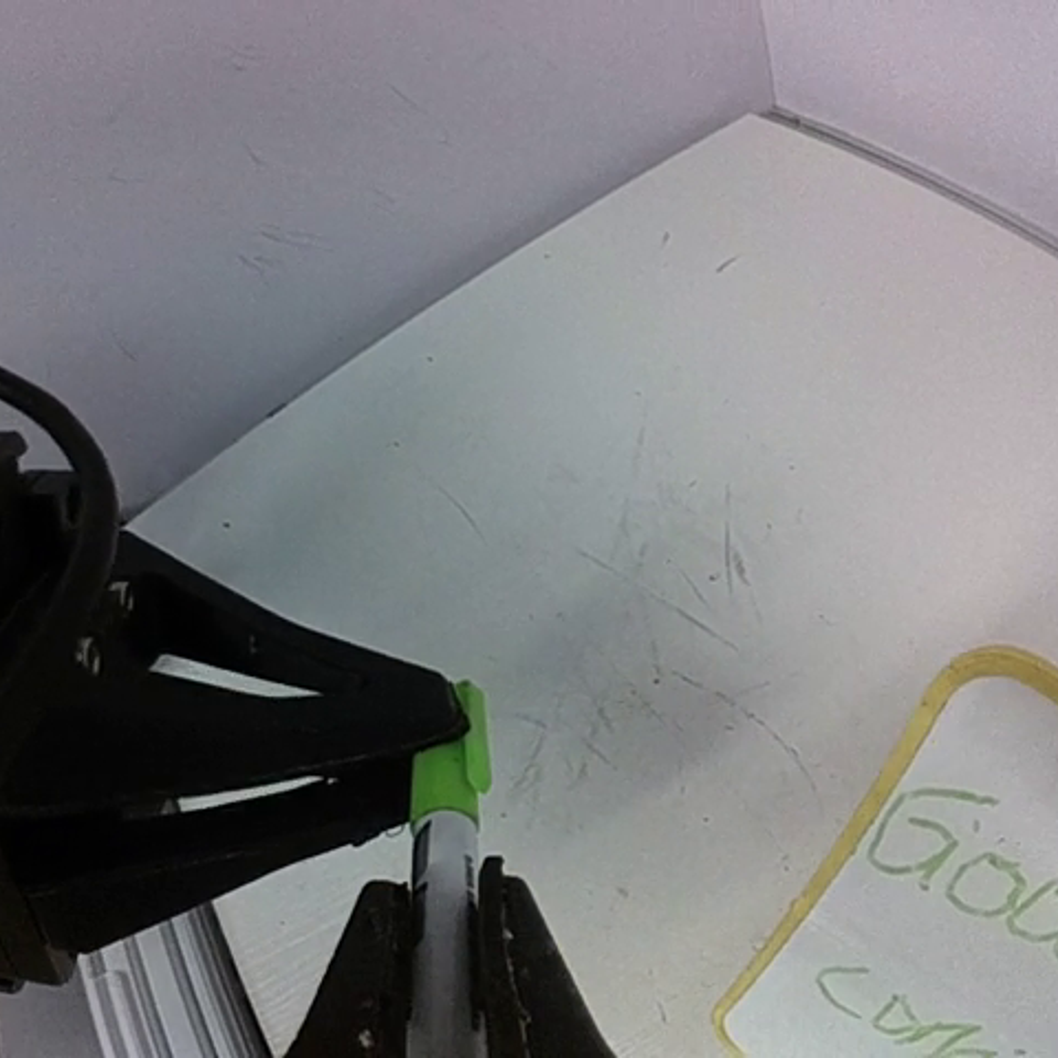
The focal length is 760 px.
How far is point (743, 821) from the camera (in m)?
0.308
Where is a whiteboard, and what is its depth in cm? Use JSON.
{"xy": [977, 920], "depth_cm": 14.4}
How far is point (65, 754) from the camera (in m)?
0.101
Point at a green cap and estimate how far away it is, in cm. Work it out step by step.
Pixel: (452, 770)
Endpoints: (419, 752), (488, 752)
Apparent size = 488 - 419 = 69 px
Actual size ~ 1.2 cm
Depth = focal length * actual size / apparent size = 760 * 1.2 / 69 = 13.2 cm
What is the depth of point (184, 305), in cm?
52.6
